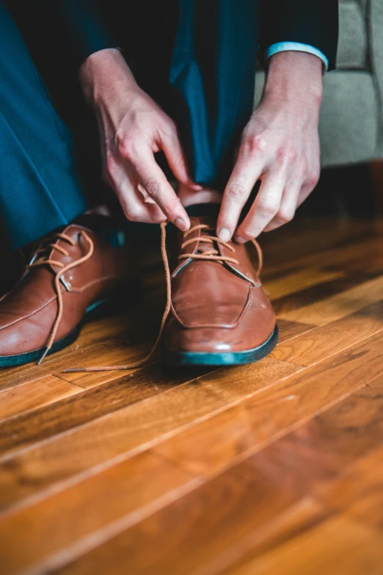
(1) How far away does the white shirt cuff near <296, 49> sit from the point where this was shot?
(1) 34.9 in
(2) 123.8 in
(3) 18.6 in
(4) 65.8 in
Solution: 1
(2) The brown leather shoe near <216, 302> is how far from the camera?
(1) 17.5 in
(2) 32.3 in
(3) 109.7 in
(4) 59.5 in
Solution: 2
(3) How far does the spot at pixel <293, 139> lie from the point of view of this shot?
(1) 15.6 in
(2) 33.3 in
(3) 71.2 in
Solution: 2
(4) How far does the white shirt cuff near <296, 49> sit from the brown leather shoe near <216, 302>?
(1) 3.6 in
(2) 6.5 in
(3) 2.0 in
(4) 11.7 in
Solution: 4
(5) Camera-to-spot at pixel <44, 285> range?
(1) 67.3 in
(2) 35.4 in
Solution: 2
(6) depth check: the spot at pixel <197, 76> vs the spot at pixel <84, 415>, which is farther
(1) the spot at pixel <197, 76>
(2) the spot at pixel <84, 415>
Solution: 1
